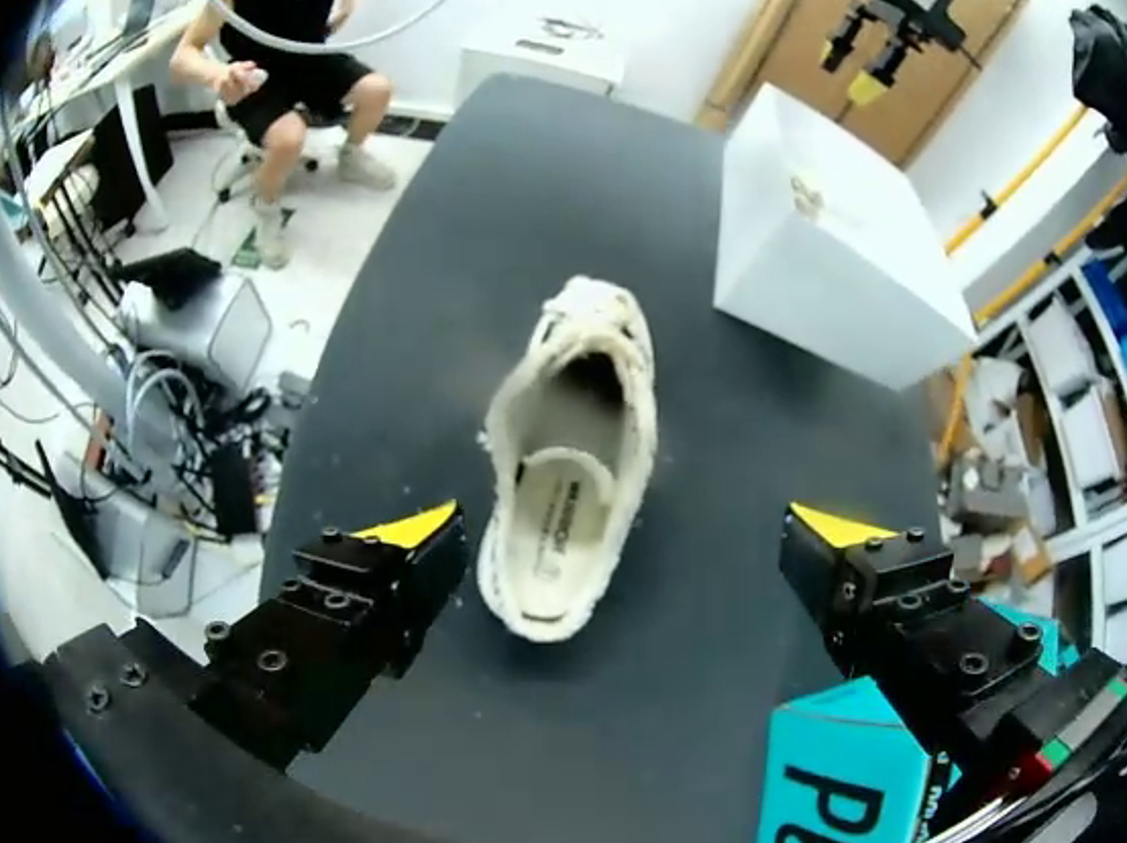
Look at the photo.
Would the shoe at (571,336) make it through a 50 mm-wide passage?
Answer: Nope.
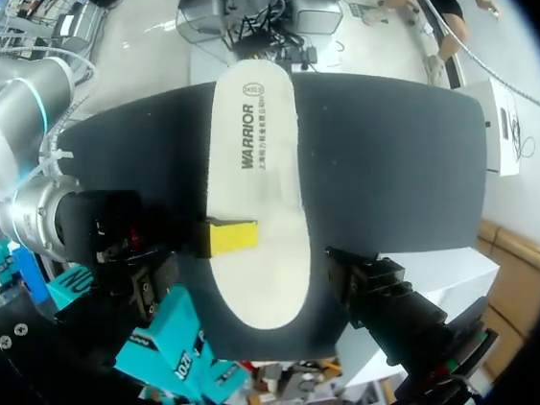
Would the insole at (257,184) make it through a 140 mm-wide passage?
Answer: Yep.
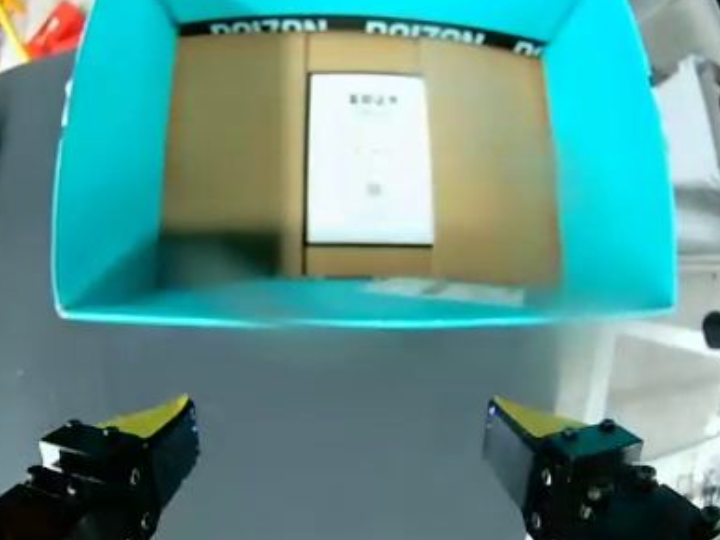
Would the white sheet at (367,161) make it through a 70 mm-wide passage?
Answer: Nope.
